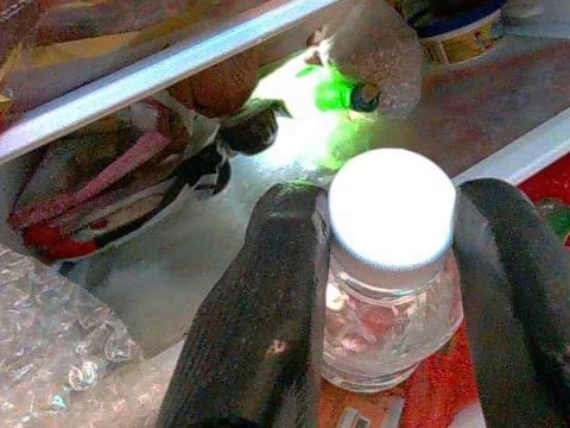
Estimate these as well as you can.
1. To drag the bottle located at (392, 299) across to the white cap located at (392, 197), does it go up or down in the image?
Up
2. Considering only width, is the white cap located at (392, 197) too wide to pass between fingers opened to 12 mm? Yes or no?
Yes
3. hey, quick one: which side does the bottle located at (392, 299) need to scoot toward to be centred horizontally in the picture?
Left
